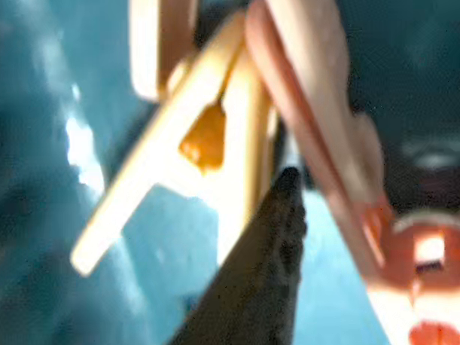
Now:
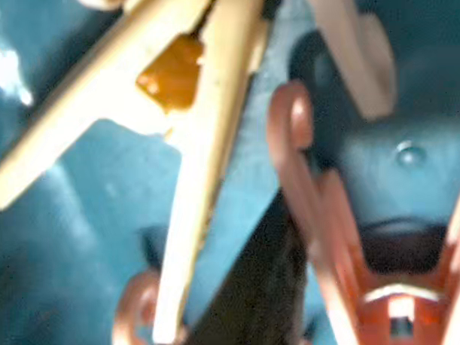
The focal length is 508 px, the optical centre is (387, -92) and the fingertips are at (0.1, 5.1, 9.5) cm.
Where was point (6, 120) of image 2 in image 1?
[78, 190]
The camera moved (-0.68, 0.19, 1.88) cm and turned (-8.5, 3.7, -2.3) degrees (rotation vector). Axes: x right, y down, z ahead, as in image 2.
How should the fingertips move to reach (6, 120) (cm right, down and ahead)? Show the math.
Match in image 1: (78, 190)
Lens distortion: small
With the camera's turn undone = (78, 190) rotated by (8.5, -3.7, 2.3) degrees = (44, 95)
Shift in x = 44 − 6 = 38 px
Pixels from centre = 44 − 387 = -343 px
Depth = (focal length × move right − pixels from centre × move ahead) ÷ shift = (508 × (-0.68) − (-343) × 1.88) ÷ 38 = (-345.44 − (-644.84)) ÷ 38 = 299.4 ÷ 38 = 7.9 cm
Right of the camera ≈ -6.0 cm
Down from the camera ≈ 3.1 cm
From the fingertips = (right, down, depth) − fingertips = (-6.0, 3.1, 7.9) − (0.1, 5.1, 9.5) = (-6.1, -2.0, -1.6) cm
Between the fingers? no
